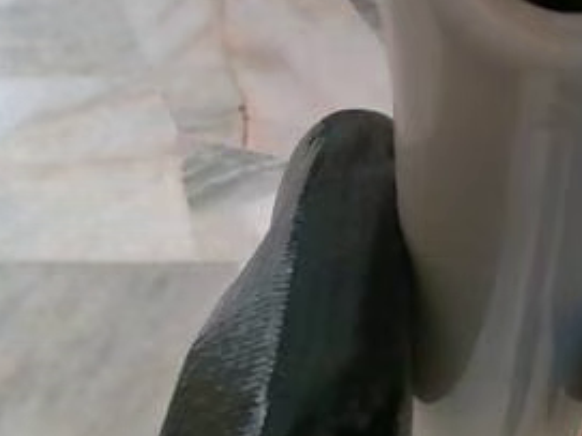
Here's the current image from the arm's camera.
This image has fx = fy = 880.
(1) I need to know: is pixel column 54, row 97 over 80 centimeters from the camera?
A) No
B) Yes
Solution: B) Yes
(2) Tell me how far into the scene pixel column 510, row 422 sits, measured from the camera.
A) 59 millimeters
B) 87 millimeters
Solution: B) 87 millimeters
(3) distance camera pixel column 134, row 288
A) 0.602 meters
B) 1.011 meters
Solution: B) 1.011 meters
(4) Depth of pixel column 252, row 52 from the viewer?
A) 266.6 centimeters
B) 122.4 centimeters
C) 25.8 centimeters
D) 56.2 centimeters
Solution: B) 122.4 centimeters
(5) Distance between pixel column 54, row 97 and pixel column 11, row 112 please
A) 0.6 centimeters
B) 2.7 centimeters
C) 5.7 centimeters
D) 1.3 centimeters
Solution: C) 5.7 centimeters
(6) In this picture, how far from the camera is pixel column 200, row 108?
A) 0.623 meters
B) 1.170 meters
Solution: B) 1.170 meters
